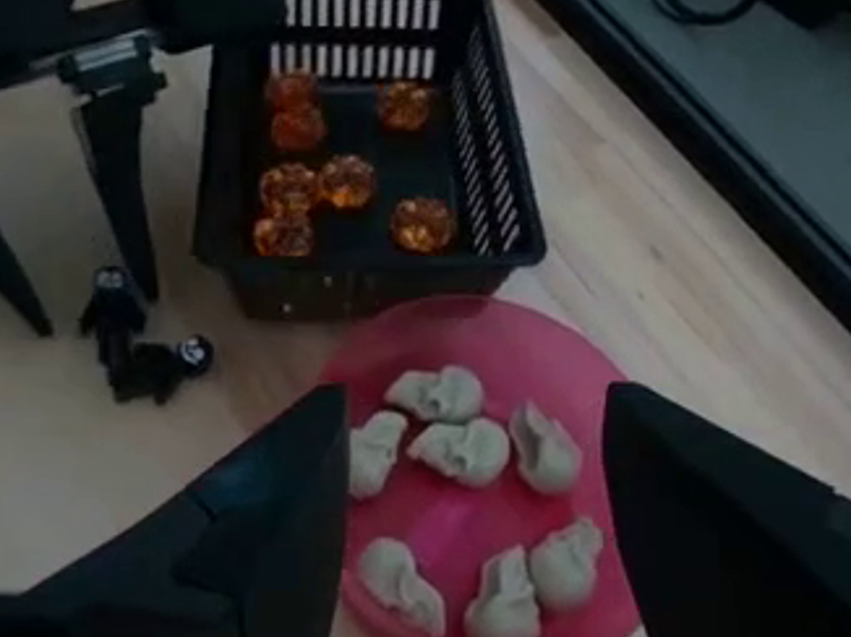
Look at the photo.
### How much more forward travel do the fingers need to be level with the black trinkets at pixel [147, 361]? A rough figure will do.
158 millimetres

### I need to center on the black trinkets at pixel [147, 361]. Shift left or right?
left

### If we only count the gripper's forward direction, how far is the pink bowl at pixel [596, 361] from the fingertips? A rough figure will do.
164 millimetres

### For the pink bowl at pixel [596, 361], what's the left/right correction for the gripper? A rough figure will do.
right 59 millimetres

